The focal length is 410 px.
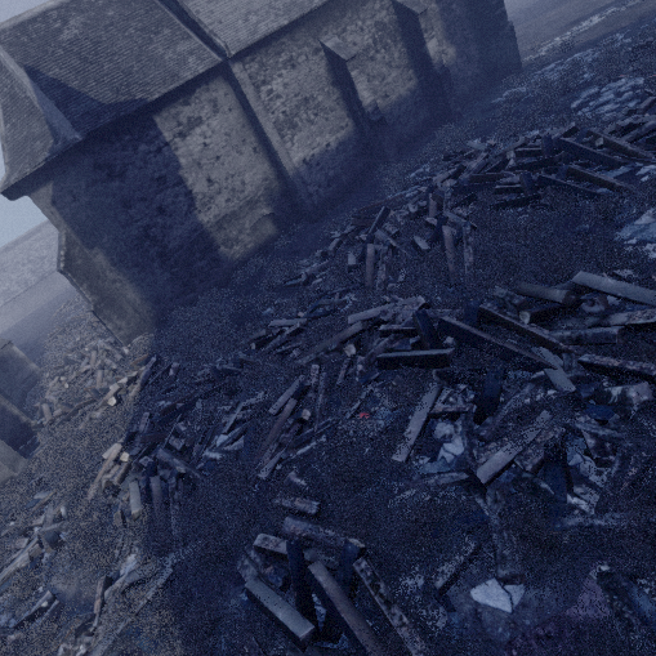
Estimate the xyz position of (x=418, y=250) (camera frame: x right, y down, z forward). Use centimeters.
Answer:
(216, -186, 1016)

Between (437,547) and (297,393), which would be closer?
(437,547)

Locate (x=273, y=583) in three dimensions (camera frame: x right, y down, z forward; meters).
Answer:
(-0.66, 3.09, 4.89)

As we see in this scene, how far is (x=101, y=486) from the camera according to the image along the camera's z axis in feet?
28.2

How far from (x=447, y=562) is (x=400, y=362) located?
131 inches

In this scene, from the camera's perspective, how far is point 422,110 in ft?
67.1

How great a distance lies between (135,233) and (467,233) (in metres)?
12.2

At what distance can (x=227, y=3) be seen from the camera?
51.9ft

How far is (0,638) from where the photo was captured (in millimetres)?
6585

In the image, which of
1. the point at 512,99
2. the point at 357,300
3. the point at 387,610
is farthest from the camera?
the point at 512,99

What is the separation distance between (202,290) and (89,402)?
6080 mm

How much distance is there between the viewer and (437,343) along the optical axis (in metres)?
6.93

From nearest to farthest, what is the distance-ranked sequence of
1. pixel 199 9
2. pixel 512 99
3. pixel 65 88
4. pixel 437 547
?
pixel 437 547, pixel 65 88, pixel 199 9, pixel 512 99

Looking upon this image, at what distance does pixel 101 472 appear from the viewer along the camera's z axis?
8.96m

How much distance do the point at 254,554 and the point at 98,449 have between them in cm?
693

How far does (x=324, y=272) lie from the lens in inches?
492

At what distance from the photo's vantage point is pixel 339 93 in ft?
59.0

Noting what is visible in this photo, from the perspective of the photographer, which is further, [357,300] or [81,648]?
[357,300]

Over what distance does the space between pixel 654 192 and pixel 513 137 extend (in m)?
7.30

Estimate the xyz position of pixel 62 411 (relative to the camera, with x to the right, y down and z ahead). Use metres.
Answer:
(-9.19, 2.90, 13.72)

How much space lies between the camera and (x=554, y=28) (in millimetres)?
27077

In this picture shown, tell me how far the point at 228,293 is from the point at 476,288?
10.9m

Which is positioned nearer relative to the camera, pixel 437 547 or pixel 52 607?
pixel 437 547
